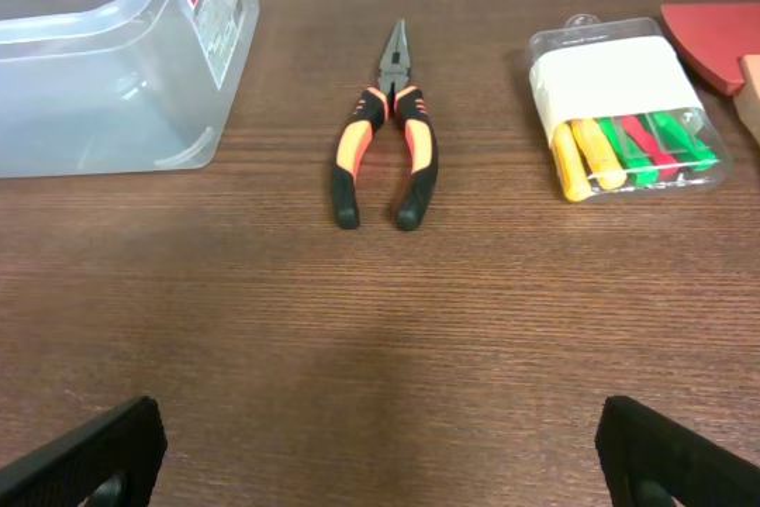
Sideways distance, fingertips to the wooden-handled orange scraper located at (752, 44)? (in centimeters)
About 20.7 centimeters right.

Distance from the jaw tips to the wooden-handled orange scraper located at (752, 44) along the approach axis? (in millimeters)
Approximately 204 millimeters.

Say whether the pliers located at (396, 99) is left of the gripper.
No.

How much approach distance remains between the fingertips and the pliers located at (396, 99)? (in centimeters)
Still 19.7 centimeters.

